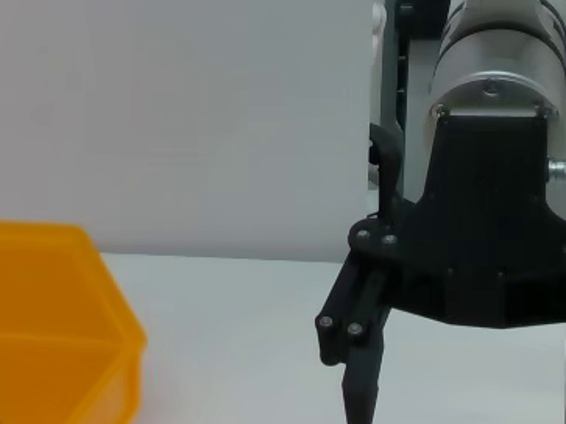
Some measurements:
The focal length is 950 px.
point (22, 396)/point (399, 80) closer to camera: Point (22, 396)
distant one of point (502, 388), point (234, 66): Point (234, 66)
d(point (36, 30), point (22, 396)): 38.5 cm
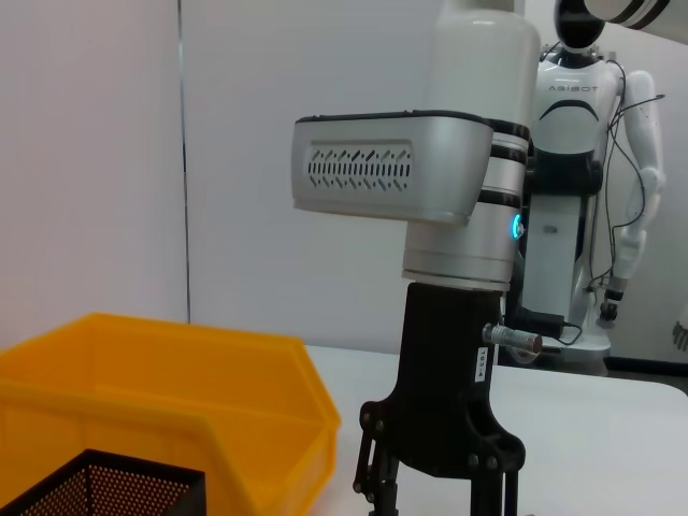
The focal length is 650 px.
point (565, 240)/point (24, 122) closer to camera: Point (24, 122)
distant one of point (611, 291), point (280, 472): Point (611, 291)
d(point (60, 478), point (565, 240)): 232.7 cm
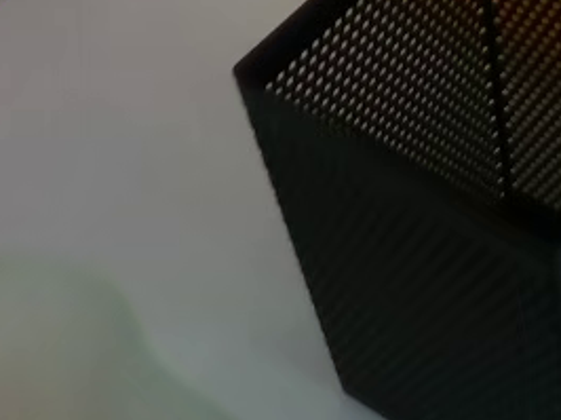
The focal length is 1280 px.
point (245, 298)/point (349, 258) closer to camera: Point (349, 258)
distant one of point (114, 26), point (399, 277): Point (114, 26)
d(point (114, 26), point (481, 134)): 15.2 cm
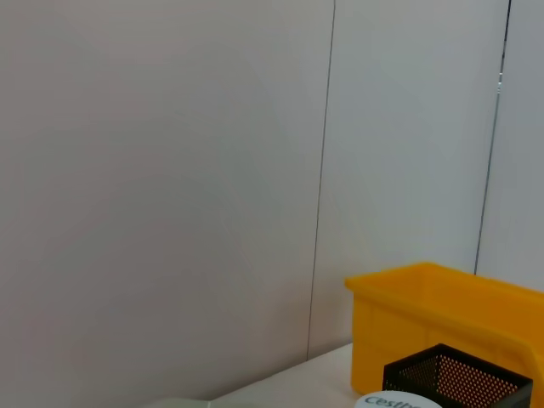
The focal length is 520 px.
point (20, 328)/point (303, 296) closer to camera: Point (20, 328)
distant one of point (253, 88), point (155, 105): Point (253, 88)
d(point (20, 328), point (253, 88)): 28.4 cm
